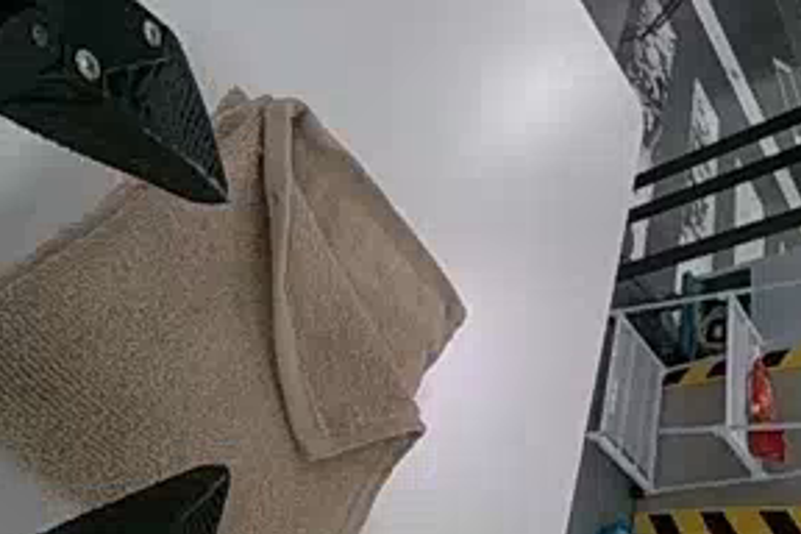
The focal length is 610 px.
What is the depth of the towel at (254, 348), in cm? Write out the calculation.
True span ≈ 18.2 cm
Opposite edges: (79, 226), (403, 452)
Apparent span = sqrt((403 - 79)^2 + (452 - 226)^2) = 395 px
Depth = focal length * true span / apparent span = 610 * 18.2 / 395 = 28.1 cm
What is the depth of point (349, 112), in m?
0.400
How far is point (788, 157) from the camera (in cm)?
211.8
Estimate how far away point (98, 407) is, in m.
0.233
